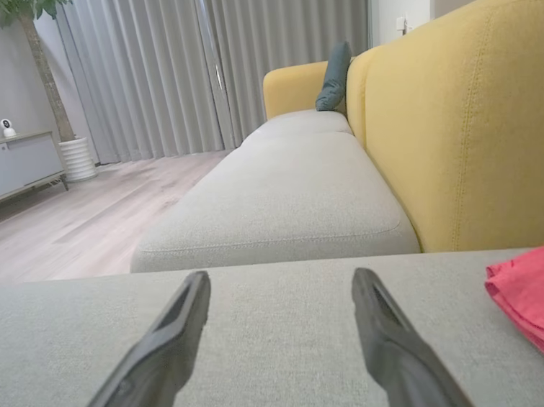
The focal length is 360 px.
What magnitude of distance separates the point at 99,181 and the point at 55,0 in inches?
57.73

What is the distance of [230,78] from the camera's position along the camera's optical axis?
12.396ft

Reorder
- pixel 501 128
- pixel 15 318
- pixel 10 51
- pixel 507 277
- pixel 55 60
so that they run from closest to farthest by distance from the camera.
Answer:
pixel 507 277
pixel 15 318
pixel 501 128
pixel 10 51
pixel 55 60

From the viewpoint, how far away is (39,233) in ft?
6.749

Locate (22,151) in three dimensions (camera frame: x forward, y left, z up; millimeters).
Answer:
(2695, 1847, 384)

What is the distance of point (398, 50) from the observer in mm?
942

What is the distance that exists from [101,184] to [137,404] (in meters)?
3.402

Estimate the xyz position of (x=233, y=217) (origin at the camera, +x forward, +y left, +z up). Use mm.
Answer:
(711, 76, -29)

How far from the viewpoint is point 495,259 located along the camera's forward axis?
15.72 inches

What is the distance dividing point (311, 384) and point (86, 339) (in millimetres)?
238

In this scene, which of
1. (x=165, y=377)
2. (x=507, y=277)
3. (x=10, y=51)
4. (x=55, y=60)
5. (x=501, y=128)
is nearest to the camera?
(x=165, y=377)

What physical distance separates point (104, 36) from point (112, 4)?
11.72 inches

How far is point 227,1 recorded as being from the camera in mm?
3560

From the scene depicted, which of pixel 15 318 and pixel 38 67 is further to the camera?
pixel 38 67

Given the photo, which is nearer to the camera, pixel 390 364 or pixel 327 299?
pixel 390 364

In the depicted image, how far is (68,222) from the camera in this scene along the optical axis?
85.64 inches

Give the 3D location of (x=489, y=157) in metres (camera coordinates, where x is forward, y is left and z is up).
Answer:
(0.493, -0.299, 0.063)

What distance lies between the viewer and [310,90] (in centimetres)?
273.3

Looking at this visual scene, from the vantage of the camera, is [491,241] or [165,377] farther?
[491,241]

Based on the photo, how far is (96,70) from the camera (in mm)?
3870

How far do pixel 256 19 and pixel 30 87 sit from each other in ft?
6.901

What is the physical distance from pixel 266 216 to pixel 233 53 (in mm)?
3369

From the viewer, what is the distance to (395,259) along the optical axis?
43.1cm
